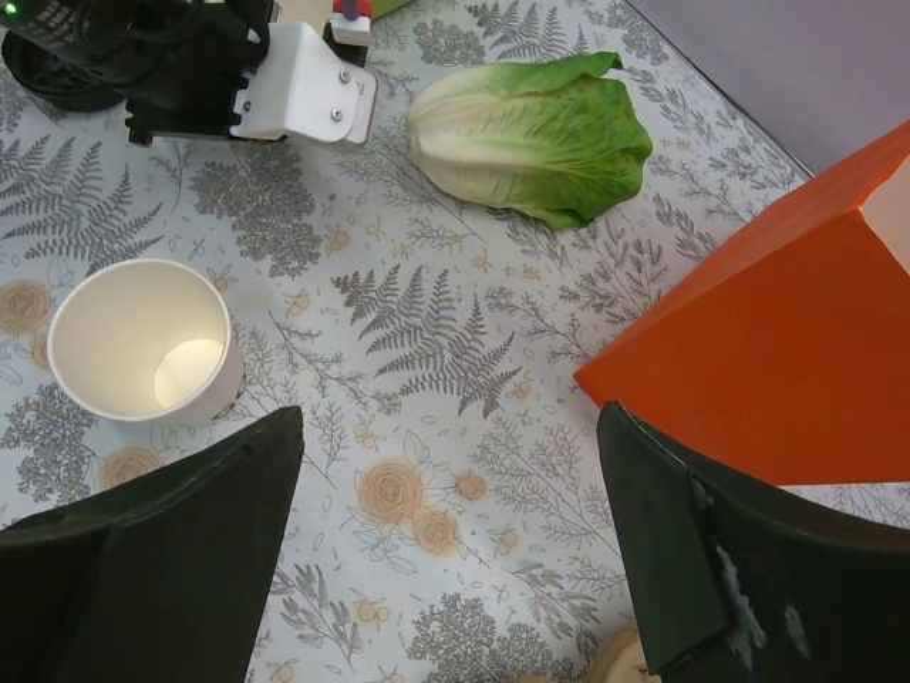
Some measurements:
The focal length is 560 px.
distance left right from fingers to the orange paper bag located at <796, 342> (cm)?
Estimate: 14.1 centimetres right.
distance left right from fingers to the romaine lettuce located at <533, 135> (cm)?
Estimate: 5.6 centimetres right.
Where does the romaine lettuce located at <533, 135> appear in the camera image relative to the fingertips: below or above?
In the camera image, the romaine lettuce located at <533, 135> is above the fingertips.
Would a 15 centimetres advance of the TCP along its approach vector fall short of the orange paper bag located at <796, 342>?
No
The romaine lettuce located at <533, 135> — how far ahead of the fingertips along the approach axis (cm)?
Approx. 28.8 centimetres.
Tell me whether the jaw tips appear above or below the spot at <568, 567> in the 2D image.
The jaw tips appear above the spot at <568, 567> in the 2D image.
